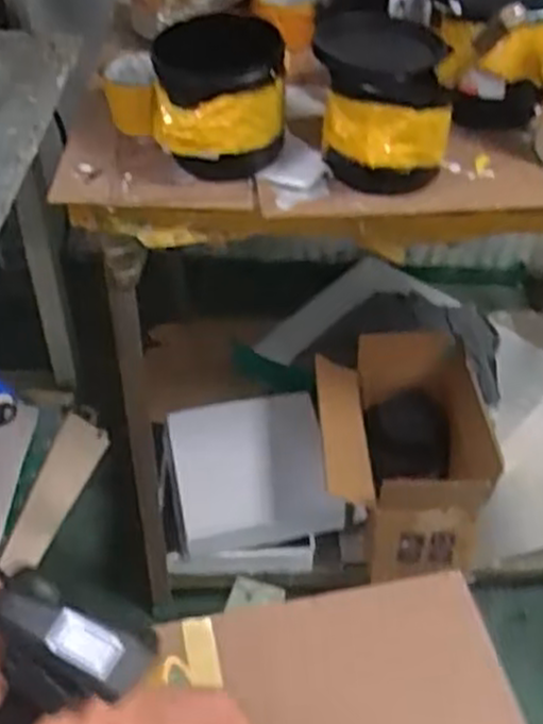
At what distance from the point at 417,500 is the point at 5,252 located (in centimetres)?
112.5

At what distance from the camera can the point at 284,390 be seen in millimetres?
1490

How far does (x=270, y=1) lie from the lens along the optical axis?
102.2cm

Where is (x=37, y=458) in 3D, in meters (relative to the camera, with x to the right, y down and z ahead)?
(-0.407, 0.167, 1.496)

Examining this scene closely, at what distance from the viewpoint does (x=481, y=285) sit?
6.715 feet

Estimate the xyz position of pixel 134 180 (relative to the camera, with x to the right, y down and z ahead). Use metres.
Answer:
(-0.133, -0.178, 0.816)

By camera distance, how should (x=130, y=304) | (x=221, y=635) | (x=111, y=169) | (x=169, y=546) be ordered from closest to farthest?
(x=221, y=635) → (x=111, y=169) → (x=130, y=304) → (x=169, y=546)

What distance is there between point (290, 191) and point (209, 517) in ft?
2.514

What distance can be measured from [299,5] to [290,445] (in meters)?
0.724

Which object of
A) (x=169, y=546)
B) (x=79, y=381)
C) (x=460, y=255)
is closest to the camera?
(x=169, y=546)

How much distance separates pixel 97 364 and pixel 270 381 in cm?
33.1

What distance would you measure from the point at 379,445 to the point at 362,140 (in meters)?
0.701

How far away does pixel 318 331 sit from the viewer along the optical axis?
68.87 inches

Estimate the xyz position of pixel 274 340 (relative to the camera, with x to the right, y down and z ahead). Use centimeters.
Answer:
(0.8, -4.6, 173.3)

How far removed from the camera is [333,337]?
1723 mm

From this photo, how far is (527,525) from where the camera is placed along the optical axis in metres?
1.383

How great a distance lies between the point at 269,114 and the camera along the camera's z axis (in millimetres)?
774

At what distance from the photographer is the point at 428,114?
0.739m

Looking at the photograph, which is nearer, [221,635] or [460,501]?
[221,635]

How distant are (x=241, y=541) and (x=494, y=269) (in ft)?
3.457

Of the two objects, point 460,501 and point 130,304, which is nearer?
point 130,304

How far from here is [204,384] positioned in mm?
1533

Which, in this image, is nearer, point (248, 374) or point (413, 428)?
point (413, 428)
